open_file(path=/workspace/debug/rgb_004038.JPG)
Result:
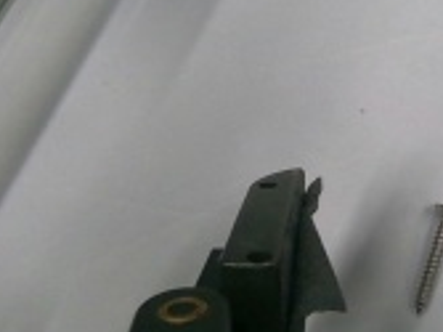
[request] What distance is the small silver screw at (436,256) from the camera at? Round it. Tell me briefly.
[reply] The small silver screw at (436,256) sits about 12 cm away.
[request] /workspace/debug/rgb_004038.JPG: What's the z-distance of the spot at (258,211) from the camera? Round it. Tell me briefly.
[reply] 9 cm or so.
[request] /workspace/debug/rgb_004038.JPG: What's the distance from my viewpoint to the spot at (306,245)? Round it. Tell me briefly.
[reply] Close to 10 cm.
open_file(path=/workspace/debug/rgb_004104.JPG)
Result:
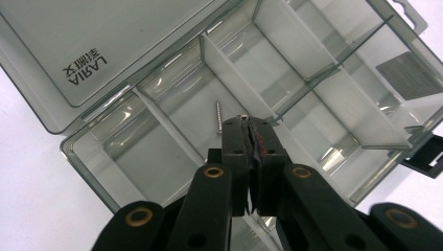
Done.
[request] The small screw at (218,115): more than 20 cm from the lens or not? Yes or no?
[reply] No.
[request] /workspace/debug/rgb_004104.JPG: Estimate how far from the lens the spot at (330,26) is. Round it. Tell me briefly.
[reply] Roughly 18 cm from the viewpoint.
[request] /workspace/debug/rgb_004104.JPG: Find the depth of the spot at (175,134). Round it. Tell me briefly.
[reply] It's 16 cm away.
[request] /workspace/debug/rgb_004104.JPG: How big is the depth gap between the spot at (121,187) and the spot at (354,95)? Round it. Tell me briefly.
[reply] Depth difference is 2 cm.
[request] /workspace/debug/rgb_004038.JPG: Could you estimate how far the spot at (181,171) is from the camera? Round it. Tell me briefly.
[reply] The depth is 13 cm.
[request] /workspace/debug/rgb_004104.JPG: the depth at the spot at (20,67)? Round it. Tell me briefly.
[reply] I'd estimate 15 cm.
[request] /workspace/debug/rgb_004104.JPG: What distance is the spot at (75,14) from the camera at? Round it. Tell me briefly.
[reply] Roughly 16 cm.
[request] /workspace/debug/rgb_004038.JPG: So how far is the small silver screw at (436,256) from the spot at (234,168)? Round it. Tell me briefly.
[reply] Somewhere around 5 cm.
